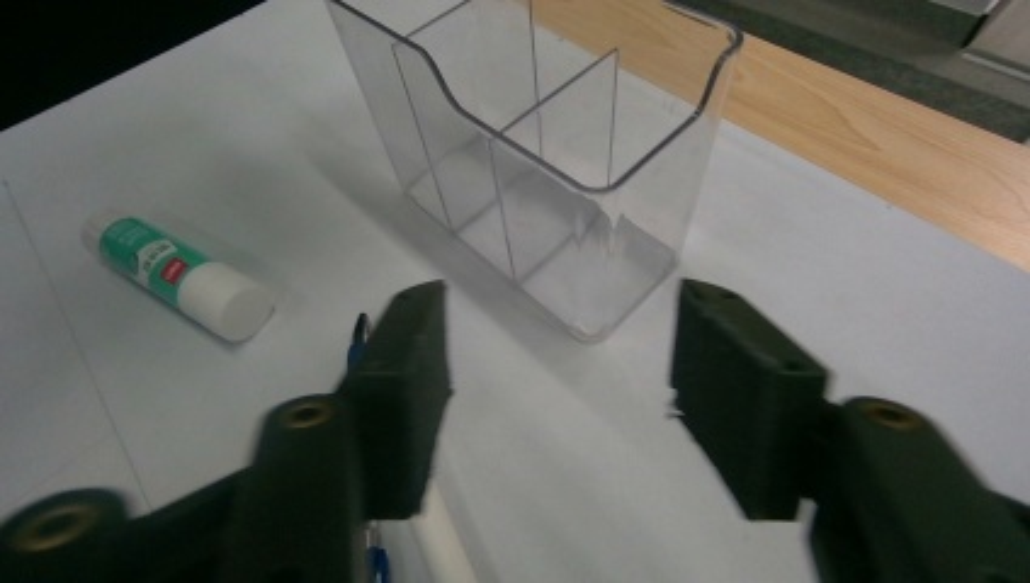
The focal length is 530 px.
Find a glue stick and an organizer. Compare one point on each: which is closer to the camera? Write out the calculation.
Glue stick: pixel (227, 302), depth: about 20.7 cm
Organizer: pixel (545, 127), depth: about 25.6 cm
Depths: 20.7 < 25.6
Answer: glue stick
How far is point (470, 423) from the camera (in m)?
0.19
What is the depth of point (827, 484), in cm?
7.0
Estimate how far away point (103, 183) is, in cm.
28.8
